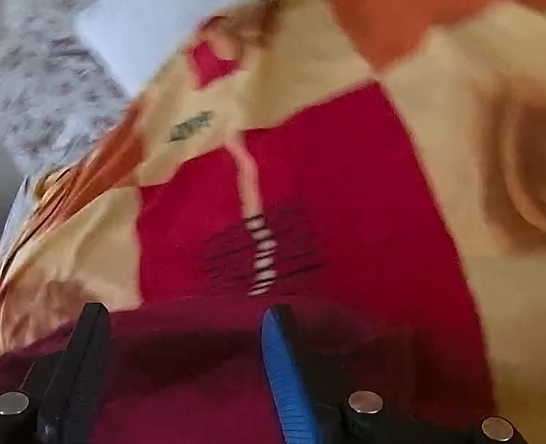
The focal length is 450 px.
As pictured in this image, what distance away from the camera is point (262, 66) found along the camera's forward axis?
1.410 feet

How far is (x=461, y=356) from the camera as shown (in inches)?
7.73

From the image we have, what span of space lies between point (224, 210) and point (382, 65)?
18.3 centimetres

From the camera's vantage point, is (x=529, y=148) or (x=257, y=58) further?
(x=257, y=58)

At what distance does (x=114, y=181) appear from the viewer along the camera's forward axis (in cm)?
49.5

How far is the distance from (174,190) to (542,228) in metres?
0.333

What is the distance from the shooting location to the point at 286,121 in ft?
1.270

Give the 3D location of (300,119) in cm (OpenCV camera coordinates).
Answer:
(2.4, -8.5, 37.8)

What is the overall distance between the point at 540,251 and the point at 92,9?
782mm

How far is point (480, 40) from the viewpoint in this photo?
0.296 m

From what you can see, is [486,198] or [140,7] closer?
[486,198]

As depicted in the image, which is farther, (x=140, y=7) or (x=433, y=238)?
(x=140, y=7)

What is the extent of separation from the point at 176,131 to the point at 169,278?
0.166 metres

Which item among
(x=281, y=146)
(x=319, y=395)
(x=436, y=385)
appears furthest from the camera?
(x=281, y=146)

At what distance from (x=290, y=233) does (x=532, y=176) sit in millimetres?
176

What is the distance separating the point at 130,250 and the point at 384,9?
0.343m

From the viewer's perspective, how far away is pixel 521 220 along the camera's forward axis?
0.230m

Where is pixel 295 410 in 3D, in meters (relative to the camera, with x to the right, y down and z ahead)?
(0.006, 0.038, 0.088)

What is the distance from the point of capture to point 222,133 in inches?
16.80

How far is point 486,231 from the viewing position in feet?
0.785

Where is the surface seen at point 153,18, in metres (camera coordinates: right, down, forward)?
(-0.193, -0.349, 0.704)

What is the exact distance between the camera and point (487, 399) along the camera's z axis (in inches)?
7.04

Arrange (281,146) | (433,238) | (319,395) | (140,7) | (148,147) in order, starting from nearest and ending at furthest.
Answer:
(319,395), (433,238), (281,146), (148,147), (140,7)
